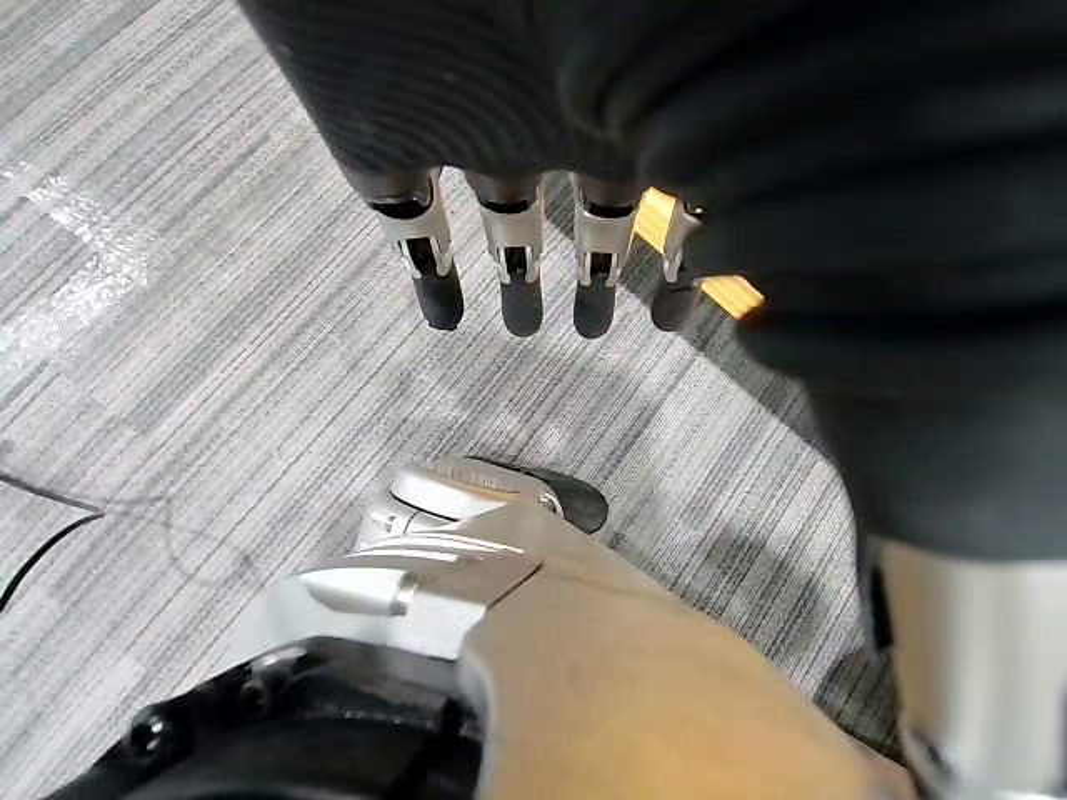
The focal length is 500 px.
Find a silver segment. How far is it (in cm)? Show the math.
Position in the image: (430, 224)
Opposite edges: (395, 246), (447, 220)
Size in pixels = sqrt((447 - 395)^2 + (246 - 220)^2) = 58 px
Physical size ≈ 1.5 cm
Distance from the camera = focal length * physical size / size in pixels = 500 * 1.5 / 58 = 12.9 cm
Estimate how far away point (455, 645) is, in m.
0.12
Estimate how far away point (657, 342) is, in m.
0.60
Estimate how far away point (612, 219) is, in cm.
12.6
